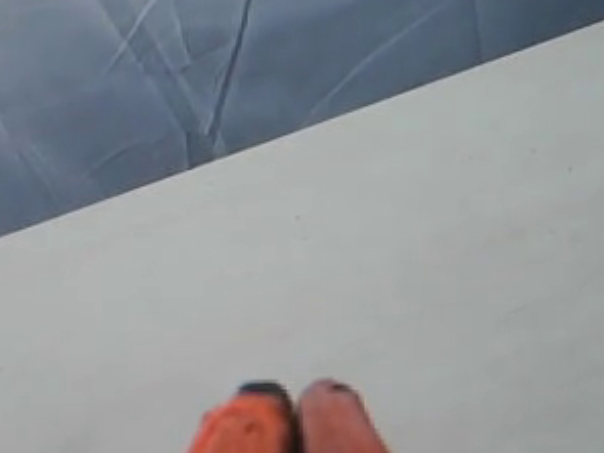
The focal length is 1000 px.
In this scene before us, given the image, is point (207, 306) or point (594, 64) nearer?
point (207, 306)

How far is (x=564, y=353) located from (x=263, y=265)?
19.0 cm

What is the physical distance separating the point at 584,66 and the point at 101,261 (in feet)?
1.20

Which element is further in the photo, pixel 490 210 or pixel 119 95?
pixel 119 95

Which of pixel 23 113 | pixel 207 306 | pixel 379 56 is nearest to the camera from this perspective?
pixel 207 306

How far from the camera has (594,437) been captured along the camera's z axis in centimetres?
49.2

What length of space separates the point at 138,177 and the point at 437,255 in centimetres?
35.4

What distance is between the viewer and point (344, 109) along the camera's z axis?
0.90m

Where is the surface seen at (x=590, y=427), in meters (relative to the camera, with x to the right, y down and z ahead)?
(0.140, 0.097, 0.498)

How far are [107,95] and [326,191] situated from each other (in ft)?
0.81

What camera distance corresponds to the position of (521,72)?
28.62 inches

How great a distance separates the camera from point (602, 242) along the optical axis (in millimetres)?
587

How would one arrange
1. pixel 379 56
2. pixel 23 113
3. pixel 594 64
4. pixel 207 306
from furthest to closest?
pixel 379 56 → pixel 23 113 → pixel 594 64 → pixel 207 306

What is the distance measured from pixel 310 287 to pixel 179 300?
0.267 ft

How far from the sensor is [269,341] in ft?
1.89

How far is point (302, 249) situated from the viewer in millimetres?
630

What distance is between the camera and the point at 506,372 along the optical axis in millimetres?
530

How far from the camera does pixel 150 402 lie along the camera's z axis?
559 millimetres

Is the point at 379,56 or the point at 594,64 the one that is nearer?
the point at 594,64

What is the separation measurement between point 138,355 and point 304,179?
0.565 feet

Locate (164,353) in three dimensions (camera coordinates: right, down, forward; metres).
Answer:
(-0.079, 0.073, 0.584)

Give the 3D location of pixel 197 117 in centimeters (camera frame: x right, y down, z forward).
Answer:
(-9.0, -9.3, 85.9)

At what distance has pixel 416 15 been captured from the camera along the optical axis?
0.86 metres
